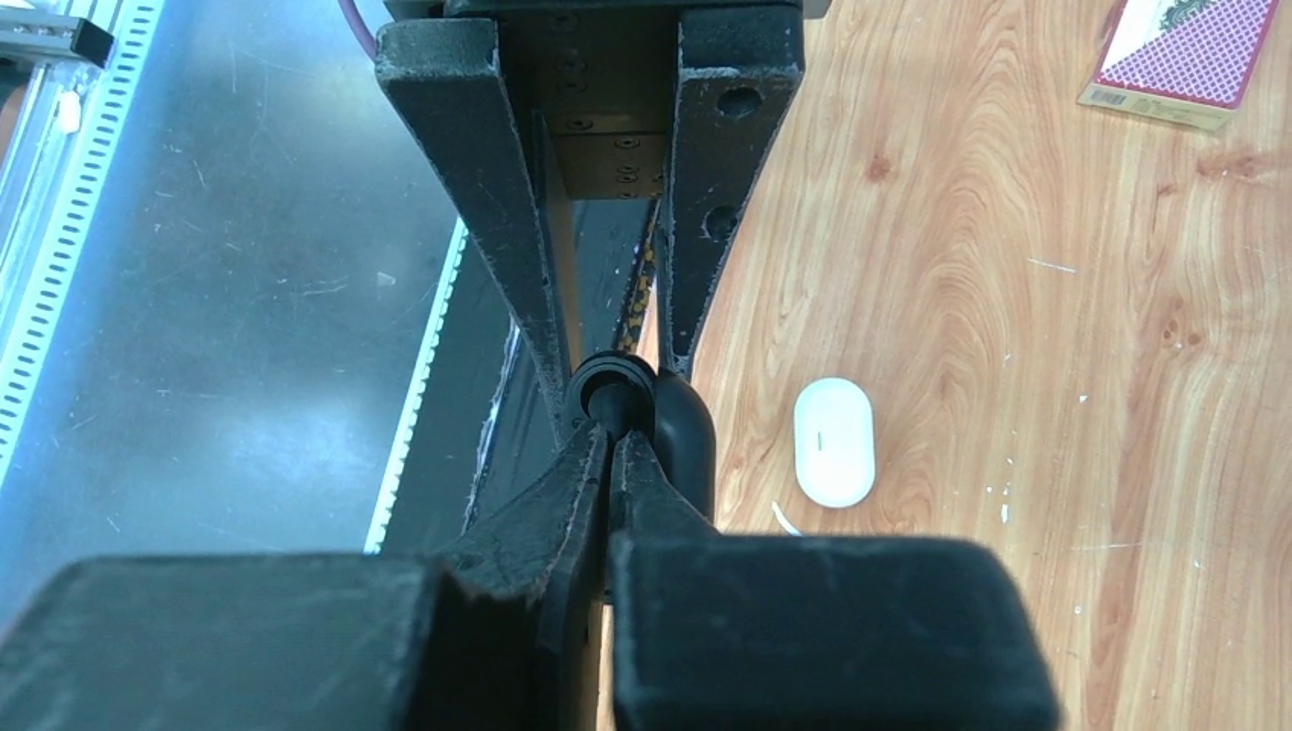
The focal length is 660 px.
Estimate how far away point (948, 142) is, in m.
0.364
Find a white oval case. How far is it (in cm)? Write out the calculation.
Location: (835, 442)
Endpoints: (834, 378), (834, 507)
Size in pixels = 507 − 378 = 129 px
Actual size ≈ 6.6 cm
Depth = focal length × actual size / size in pixels = 660 × 6.6 / 129 = 33.8 cm
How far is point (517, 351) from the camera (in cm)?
41.1
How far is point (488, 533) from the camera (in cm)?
8.6
